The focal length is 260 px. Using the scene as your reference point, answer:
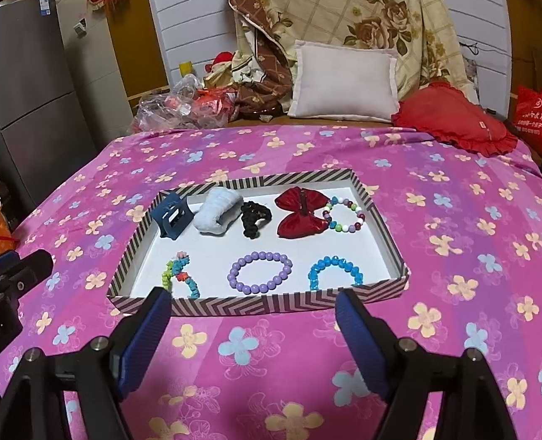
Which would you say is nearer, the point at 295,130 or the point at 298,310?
the point at 298,310

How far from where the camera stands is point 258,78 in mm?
878

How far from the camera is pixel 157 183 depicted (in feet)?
1.71

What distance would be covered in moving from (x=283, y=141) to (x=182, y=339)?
0.50 metres

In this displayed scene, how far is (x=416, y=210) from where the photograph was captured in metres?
0.35

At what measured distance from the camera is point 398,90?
80.4 cm

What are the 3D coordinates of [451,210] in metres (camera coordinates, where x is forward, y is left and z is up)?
(0.340, -0.295, 0.016)

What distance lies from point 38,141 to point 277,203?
4.331 feet

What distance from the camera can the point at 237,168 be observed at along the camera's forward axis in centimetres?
52.2

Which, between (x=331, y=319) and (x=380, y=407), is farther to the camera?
(x=331, y=319)

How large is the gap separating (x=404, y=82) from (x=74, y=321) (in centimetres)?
117.4

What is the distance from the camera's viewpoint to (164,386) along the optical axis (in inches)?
7.48

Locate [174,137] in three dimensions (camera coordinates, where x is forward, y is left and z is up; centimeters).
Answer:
(77.8, 31.8, 27.8)

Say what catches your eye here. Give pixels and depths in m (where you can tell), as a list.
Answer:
- lilac round-bead bracelet [260, 271]
- bright blue faceted-bead bracelet [335, 271]
- shallow zigzag-striped cardboard tray [262, 305]: 0.237 m
- pink flowered bedsheet [471, 230]

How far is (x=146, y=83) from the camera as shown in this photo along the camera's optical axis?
45.77 inches

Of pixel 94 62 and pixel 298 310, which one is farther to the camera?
pixel 94 62

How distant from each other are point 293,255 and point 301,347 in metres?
0.12

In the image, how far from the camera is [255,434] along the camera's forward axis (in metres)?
0.15
